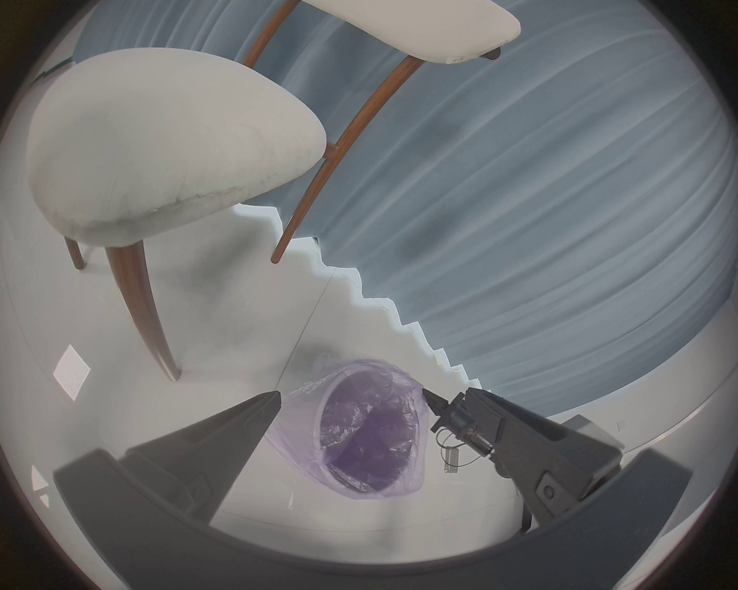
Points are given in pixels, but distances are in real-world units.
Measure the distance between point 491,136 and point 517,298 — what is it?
56.2 cm

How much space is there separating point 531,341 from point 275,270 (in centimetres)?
109.8

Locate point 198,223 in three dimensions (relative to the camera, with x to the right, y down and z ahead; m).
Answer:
(-0.511, -0.219, 0.465)

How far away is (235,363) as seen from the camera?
1.327 feet

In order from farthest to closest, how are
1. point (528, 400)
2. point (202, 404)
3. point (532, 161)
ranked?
1. point (528, 400)
2. point (532, 161)
3. point (202, 404)

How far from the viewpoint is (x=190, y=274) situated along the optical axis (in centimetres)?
40.7

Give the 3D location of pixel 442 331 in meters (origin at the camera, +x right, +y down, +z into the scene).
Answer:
(0.337, 0.163, 0.864)

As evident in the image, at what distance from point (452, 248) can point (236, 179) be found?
0.543 m

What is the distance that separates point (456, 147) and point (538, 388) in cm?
143.1

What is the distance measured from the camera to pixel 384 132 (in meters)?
0.408

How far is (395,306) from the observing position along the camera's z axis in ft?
2.864

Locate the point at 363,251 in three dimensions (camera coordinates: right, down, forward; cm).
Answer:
(-1.6, -15.7, 69.3)

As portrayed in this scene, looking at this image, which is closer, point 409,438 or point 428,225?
point 409,438

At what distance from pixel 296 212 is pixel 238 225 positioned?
263 mm

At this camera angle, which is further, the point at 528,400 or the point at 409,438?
the point at 528,400

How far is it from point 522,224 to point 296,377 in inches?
31.37

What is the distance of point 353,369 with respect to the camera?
1.097ft

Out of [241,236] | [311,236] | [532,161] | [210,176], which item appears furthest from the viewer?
[311,236]

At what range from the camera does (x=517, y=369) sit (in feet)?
2.960

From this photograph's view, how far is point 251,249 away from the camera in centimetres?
56.7

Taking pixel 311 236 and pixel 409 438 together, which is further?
pixel 311 236

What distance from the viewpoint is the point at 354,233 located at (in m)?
0.600

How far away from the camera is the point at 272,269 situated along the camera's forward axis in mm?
591
